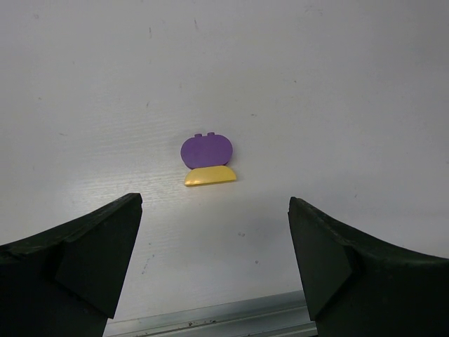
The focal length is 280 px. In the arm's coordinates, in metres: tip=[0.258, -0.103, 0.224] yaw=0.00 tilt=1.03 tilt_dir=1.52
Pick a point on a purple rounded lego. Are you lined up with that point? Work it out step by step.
Purple rounded lego: pixel (211, 150)
Spot straight below the gripper: (206, 207)
Offset right in the image ≈ 0.005 m
Offset up in the image ≈ 0.068 m
Image right, in the arm's axes = (cos(yaw), sin(yaw)) = (cos(0.00), sin(0.00)) = (1.000, 0.000)
Image up, in the arm's axes = (-sin(yaw), cos(yaw)) = (0.000, 1.000)
Move = offset right * image right + offset up * image up = 0.005 * (1.000, 0.000) + 0.068 * (0.000, 1.000) = (0.005, 0.068) m
Goal = tip + move = (0.258, -0.103) + (0.005, 0.068) = (0.263, -0.035) m
Length of the move = sqrt(0.005^2 + 0.068^2) = 0.068 m
Lined up (within 0.02 m)? 0.068 >= 0.02, so no
